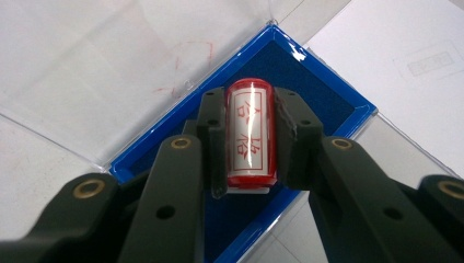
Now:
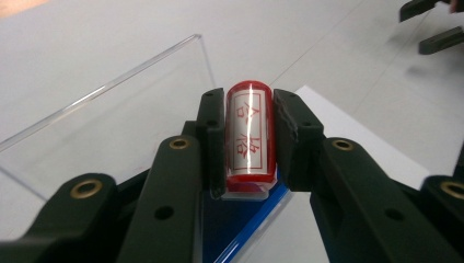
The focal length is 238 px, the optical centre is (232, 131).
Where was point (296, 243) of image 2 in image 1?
hidden
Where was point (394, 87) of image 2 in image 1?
out of view
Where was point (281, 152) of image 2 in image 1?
on the gripper
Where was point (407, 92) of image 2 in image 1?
out of view
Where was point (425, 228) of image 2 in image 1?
on the gripper
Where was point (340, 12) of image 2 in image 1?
out of view
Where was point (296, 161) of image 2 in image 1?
on the gripper
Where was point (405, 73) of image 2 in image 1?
out of view
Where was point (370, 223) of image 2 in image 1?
on the gripper
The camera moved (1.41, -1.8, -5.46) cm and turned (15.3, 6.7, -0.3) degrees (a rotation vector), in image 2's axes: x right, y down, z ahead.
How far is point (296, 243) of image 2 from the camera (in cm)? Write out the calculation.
Match in image 1: hidden, so can't triangulate
Estimated depth ~ 18.8 cm
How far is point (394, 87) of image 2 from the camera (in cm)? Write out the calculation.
Match in image 1: out of view, so can't triangulate
Estimated depth ~ 29.1 cm
